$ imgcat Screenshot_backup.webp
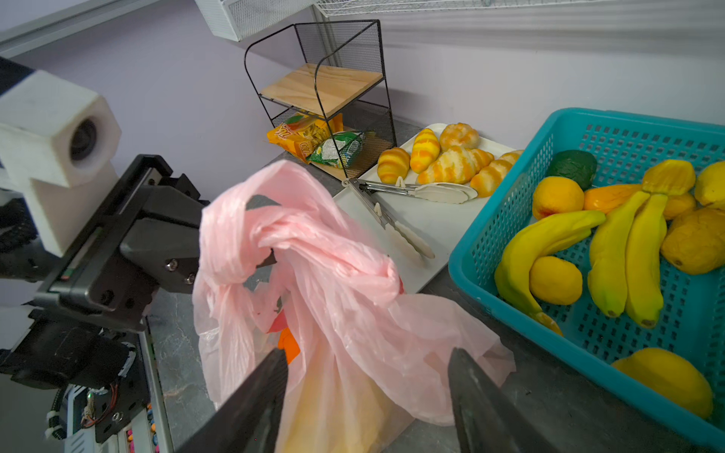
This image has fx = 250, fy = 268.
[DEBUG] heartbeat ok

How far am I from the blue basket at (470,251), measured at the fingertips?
approximately 0.238 m
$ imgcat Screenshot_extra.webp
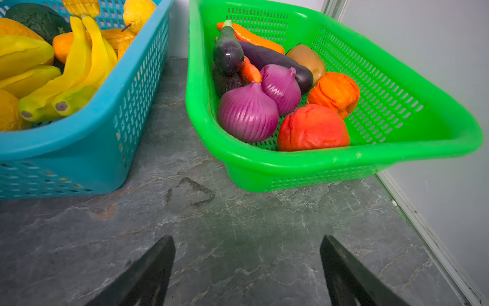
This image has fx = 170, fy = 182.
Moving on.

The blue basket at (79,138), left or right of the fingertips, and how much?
left: 0.081 m
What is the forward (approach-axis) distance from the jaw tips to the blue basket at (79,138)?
approximately 0.016 m
